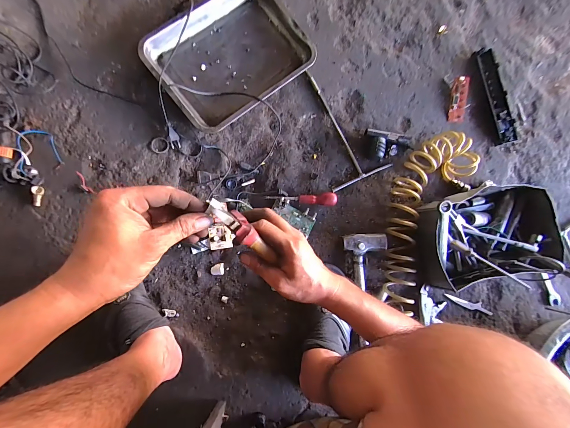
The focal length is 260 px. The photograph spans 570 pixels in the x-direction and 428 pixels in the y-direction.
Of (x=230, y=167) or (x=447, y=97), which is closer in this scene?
(x=230, y=167)

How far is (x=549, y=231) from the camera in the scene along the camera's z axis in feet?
2.07

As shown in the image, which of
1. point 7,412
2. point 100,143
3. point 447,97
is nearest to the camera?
point 7,412

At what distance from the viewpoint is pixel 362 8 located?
706 mm

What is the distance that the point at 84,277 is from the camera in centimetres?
22.3

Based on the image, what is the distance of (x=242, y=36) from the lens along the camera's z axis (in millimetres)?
657

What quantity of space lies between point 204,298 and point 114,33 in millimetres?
662

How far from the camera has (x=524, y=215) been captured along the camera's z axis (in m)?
0.66

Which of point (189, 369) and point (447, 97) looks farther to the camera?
point (447, 97)

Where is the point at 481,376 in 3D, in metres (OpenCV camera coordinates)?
(0.114, 0.094, 0.152)

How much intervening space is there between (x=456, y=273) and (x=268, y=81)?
26.13 inches

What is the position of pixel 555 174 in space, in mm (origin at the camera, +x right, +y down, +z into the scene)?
(761, -110, 740)

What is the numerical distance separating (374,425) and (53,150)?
2.433 ft

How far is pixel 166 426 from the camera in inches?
25.67

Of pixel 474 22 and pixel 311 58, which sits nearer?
pixel 311 58

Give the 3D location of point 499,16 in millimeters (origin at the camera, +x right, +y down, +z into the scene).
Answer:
(617, -566, 756)

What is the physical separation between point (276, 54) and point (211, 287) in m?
0.60

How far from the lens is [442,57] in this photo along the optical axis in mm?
724

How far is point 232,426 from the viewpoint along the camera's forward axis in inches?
23.47

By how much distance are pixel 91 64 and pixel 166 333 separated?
0.62m

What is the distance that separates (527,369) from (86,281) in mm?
319

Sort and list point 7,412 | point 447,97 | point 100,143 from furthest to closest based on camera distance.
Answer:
1. point 447,97
2. point 100,143
3. point 7,412

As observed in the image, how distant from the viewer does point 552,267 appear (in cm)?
60.4
